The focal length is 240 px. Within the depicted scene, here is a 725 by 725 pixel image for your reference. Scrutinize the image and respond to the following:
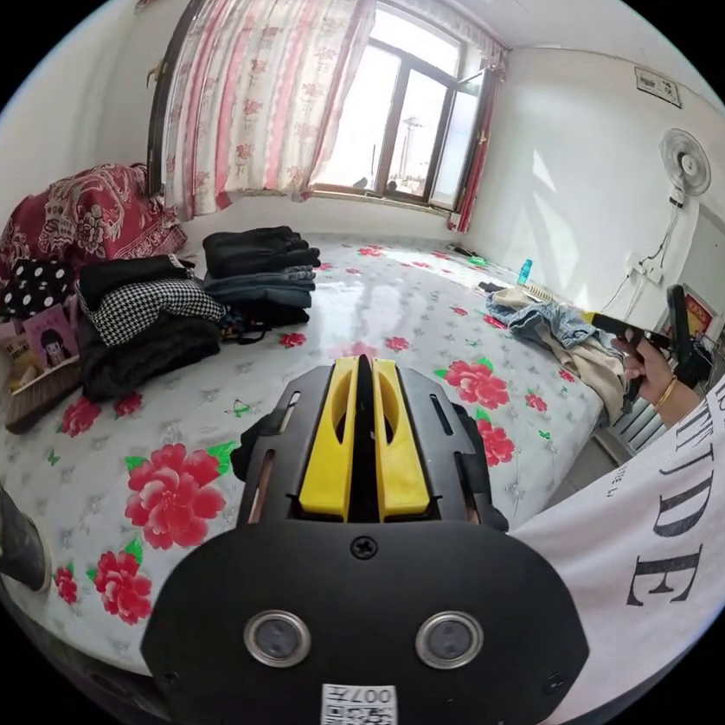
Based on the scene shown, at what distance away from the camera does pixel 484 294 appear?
150.8 centimetres

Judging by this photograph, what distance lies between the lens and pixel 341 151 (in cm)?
179.0

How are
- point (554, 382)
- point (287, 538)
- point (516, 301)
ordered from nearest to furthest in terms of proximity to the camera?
1. point (287, 538)
2. point (554, 382)
3. point (516, 301)

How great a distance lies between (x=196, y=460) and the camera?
418mm

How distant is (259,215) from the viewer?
163.3cm

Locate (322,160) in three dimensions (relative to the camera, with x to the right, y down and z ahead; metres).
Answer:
(-0.351, -1.681, 1.595)

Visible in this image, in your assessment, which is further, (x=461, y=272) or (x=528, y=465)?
(x=461, y=272)

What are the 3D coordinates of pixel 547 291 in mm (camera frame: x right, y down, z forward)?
(1854, -704, 1946)

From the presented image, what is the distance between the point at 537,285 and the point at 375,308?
2.073 m

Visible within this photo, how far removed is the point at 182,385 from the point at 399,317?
2.801ft

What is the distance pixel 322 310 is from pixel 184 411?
2.161 ft

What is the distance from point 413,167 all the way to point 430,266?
1486mm

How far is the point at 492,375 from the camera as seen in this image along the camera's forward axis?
0.788 meters

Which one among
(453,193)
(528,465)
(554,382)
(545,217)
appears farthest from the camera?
(453,193)

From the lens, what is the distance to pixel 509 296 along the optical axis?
4.014 ft

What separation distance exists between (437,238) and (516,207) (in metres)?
1.008

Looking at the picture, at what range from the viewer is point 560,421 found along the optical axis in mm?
636

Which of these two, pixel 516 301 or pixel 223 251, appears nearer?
pixel 223 251

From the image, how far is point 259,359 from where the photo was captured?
700mm

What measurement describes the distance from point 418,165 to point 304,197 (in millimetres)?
1528

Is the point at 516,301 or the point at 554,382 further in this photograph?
the point at 516,301

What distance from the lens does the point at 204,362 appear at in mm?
650

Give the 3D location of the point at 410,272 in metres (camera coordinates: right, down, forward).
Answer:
(0.337, -0.639, 1.623)
